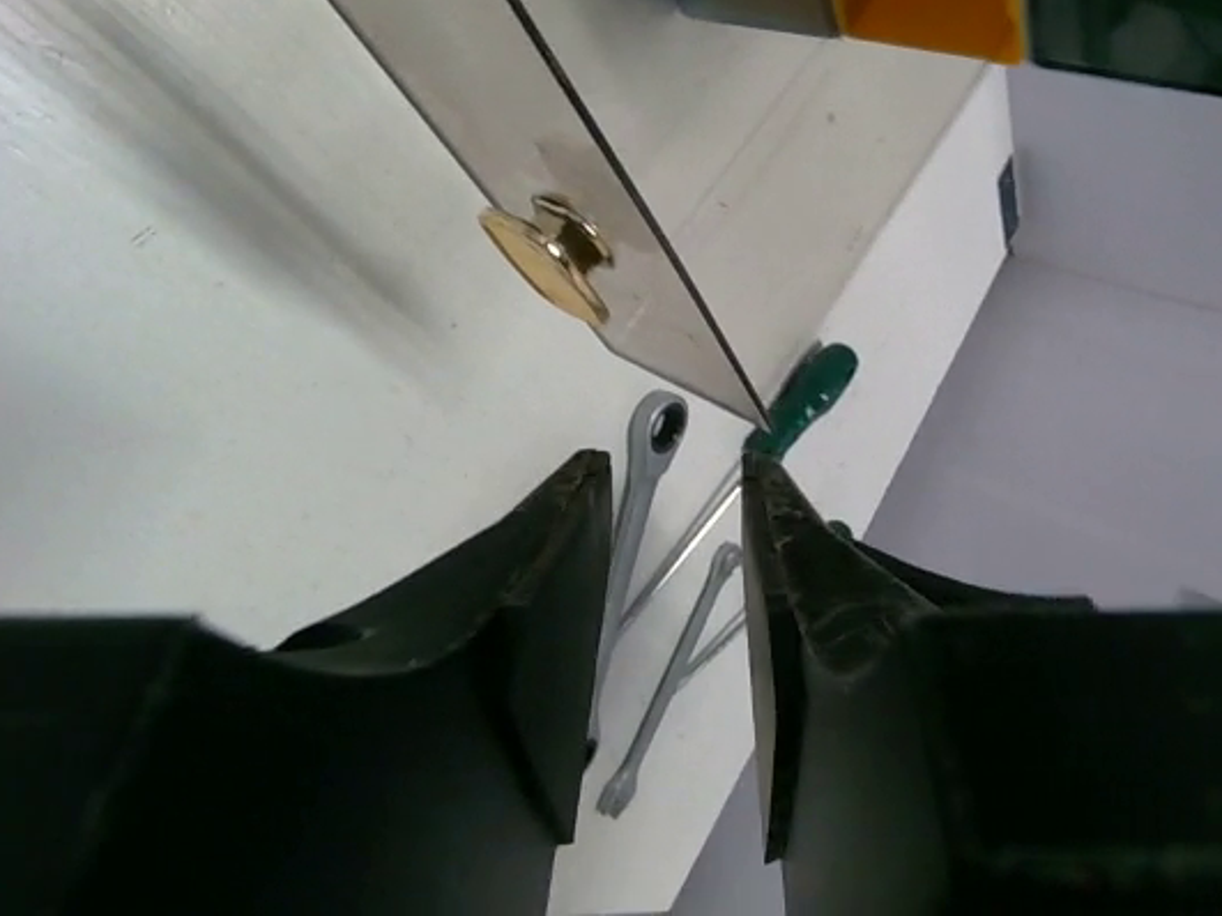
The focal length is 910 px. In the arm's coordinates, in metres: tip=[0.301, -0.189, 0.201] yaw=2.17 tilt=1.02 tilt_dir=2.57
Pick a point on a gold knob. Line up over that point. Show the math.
Gold knob: at (553, 249)
Spot straight below the gripper: (112, 236)
Error right in the picture ≈ 0.040 m
Error up in the picture ≈ 0.011 m
Picture right, in the arm's axes = (cos(yaw), sin(yaw)) = (cos(2.17), sin(2.17)) = (-0.564, 0.826)
Picture up, in the arm's axes = (-sin(yaw), cos(yaw)) = (-0.826, -0.564)
Move = error right × picture right + error up × picture up = 0.040 × (-0.564, 0.826) + 0.011 × (-0.826, -0.564) = (-0.032, 0.027) m
Goal = tip + move = (0.301, -0.189) + (-0.032, 0.027) = (0.269, -0.162) m
Length of the move = √((-0.032)² + 0.027²) = 0.042 m
Lined up before moving (within 0.02 m)? 0.042 ≥ 0.02, so no
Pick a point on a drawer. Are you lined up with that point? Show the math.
Drawer: at (666, 157)
Spot straight below the gripper: (112, 236)
Error right in the picture ≈ 0.228 m
Error up in the picture ≈ -0.037 m (measured parallel to the ground, though from here the point appears above the landing spot)
Picture right, in the arm's axes = (cos(yaw), sin(yaw)) = (cos(2.17), sin(2.17)) = (-0.564, 0.826)
Picture up, in the arm's axes = (-sin(yaw), cos(yaw)) = (-0.826, -0.564)
Move = error right × picture right + error up × picture up = 0.228 × (-0.564, 0.826) + (-0.037) × (-0.826, -0.564) = (-0.098, 0.209) m
Goal = tip + move = (0.301, -0.189) + (-0.098, 0.209) = (0.203, 0.020) m
Length of the move = √((-0.098)² + 0.209²) = 0.231 m
Lined up (within 0.02 m)? 0.231 ≥ 0.02, so no
